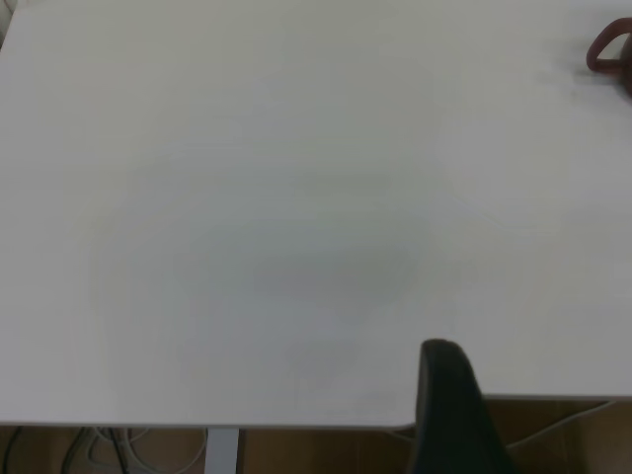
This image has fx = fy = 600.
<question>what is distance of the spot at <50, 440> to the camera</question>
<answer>1205 millimeters</answer>
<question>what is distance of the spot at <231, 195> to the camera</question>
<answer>545 millimeters</answer>
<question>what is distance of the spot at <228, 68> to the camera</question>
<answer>611 millimeters</answer>
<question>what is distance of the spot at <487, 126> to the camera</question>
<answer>567 millimeters</answer>
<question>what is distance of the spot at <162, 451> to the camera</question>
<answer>1183 millimeters</answer>
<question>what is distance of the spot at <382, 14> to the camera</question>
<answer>636 millimeters</answer>
